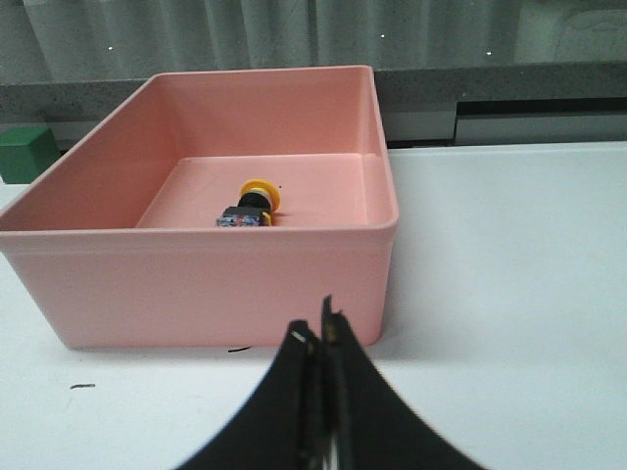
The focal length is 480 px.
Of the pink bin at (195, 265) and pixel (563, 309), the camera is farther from pixel (563, 309).
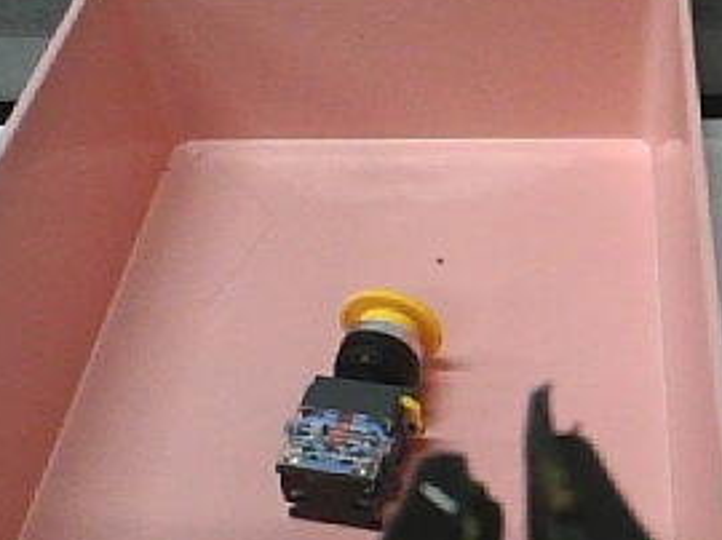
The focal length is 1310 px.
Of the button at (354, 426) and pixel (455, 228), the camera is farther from pixel (455, 228).
